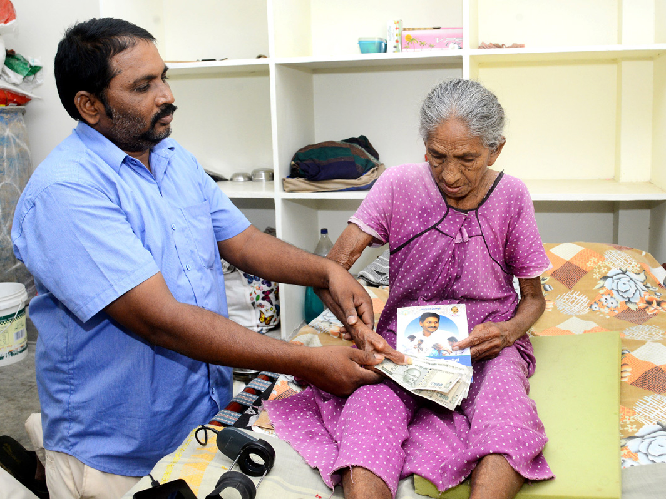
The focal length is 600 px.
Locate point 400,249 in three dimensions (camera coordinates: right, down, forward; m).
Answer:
(0.24, 0.00, 2.13)

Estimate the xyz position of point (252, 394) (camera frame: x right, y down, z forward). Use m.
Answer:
(-0.28, 0.52, 2.13)

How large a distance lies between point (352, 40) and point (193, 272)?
7.87 feet

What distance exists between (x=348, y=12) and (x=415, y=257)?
2.24 metres

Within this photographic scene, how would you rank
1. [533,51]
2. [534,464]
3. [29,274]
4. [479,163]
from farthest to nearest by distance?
1. [29,274]
2. [533,51]
3. [479,163]
4. [534,464]

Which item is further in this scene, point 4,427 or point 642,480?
point 4,427

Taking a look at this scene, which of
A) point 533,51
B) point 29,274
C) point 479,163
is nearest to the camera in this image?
point 479,163

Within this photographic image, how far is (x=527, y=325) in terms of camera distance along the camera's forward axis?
6.72 ft

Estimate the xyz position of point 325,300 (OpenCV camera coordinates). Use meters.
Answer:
(-0.03, 0.18, 2.12)

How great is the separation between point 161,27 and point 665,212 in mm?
3244

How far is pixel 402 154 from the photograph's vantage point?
3879 millimetres

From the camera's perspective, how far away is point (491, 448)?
151 cm

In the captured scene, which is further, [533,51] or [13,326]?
[13,326]

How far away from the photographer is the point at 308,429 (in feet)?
6.03

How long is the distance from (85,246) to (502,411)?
1200 millimetres

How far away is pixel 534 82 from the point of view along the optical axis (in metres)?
3.55

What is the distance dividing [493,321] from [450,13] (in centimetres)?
230

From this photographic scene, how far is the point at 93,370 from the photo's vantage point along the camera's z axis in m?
1.76

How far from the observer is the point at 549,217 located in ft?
12.1

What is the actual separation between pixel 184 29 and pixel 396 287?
2.69 m

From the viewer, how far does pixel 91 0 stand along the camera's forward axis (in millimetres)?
4133

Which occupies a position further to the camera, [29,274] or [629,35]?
[29,274]

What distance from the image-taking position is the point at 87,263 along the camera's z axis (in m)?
1.55
